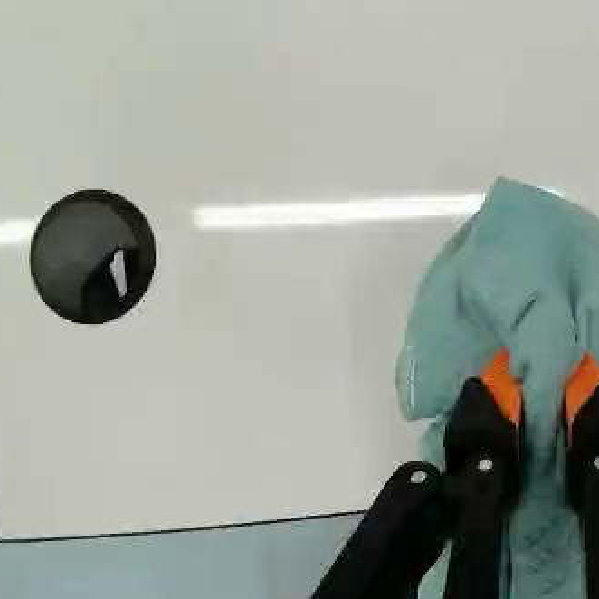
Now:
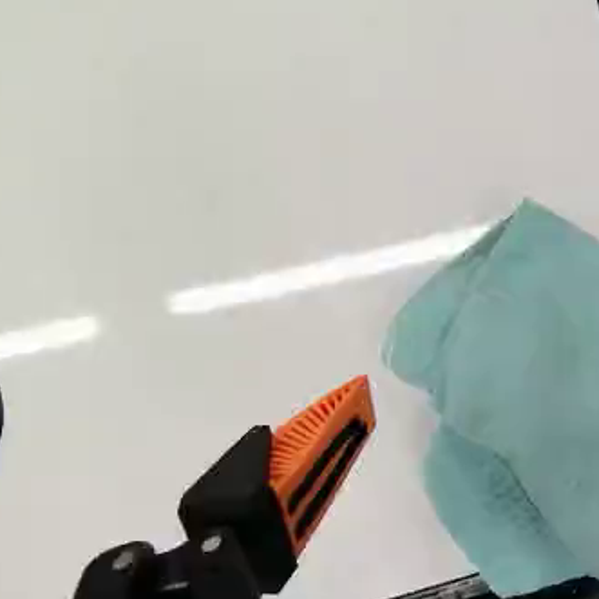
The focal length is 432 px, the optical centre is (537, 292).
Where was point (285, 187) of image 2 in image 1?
[469, 81]
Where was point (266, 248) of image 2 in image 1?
[443, 138]
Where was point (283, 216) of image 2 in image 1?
[463, 109]
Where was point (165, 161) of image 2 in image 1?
[354, 35]
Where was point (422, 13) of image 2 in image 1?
out of view
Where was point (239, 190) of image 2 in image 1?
[424, 77]
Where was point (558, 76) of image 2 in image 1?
out of view
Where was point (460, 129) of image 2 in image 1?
out of view
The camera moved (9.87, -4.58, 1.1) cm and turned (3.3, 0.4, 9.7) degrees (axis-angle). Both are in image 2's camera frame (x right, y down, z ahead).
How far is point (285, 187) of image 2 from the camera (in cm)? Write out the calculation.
In image 1: (469, 81)
Lens distortion: small
Without the rotation = (469, 81) rotated by (-3.3, -0.4, -9.7) degrees = (436, 125)
Disparity in x = 436 − 285 = 151 px
Pixels from centre = 436 − 537 = -101 px
Depth = (focal length × move right − pixels from centre × move ahead) / disparity = (432 × 9.87 − (-101) × 1.1) / 151 = (4263.84 − (-111.1)) / 151 = 4374.94 / 151 = 29.0 cm
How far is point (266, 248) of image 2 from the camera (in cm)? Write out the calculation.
In image 1: (443, 138)
Lens distortion: small
Without the rotation = (443, 138) rotated by (-3.3, -0.4, -9.7) degrees = (419, 183)
Disparity in x = 419 − 266 = 153 px
Pixels from centre = 419 − 537 = -118 px
Depth = (focal length × move right − pixels from centre × move ahead) / disparity = (432 × 9.87 − (-118) × 1.1) / 153 = (4263.84 − (-129.8)) / 153 = 4393.64 / 153 = 28.7 cm
